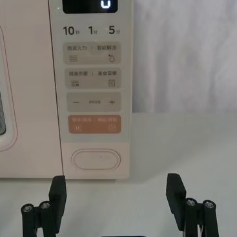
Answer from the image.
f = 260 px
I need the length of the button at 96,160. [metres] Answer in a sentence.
The length of the button at 96,160 is about 0.057 metres.
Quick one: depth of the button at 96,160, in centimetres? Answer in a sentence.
The button at 96,160 appears at a camera distance of 29.7 centimetres.
